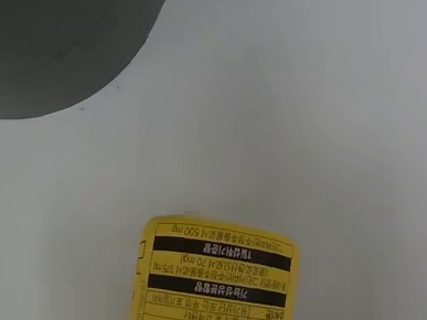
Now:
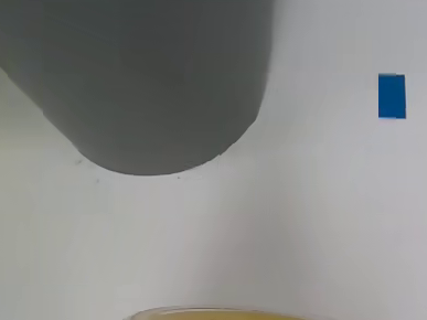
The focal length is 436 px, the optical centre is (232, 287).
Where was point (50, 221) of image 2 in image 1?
out of view
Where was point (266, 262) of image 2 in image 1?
[223, 192]
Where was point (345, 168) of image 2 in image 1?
[301, 35]
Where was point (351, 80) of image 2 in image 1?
out of view
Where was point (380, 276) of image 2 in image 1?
[373, 176]
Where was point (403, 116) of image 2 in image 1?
out of view
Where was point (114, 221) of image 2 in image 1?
[21, 186]
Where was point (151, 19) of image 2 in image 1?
out of view
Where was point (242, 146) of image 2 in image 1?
[157, 39]
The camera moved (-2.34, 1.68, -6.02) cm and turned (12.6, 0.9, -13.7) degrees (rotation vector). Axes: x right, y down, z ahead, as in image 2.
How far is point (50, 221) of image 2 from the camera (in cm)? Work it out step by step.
In image 1: out of view, so can't triangulate
Depth by eye ≈ 29.2 cm
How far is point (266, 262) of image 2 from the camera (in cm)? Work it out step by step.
In image 1: (223, 192)
Lens distortion: small
Without the rotation = (223, 192) rotated by (-12.6, -0.9, 13.7) degrees = (227, 288)
Shift in x = 227 − 266 = -39 px
Pixels from centre = 227 − 232 = -5 px
Depth = (focal length × move right − pixels from centre × move ahead) ÷ shift = (436 × (-2.34) − (-5) × (-6.02)) ÷ (-39) = (-1020.24 − 30.1) ÷ (-39) = -1050.34 ÷ (-39) = 26.9 cm
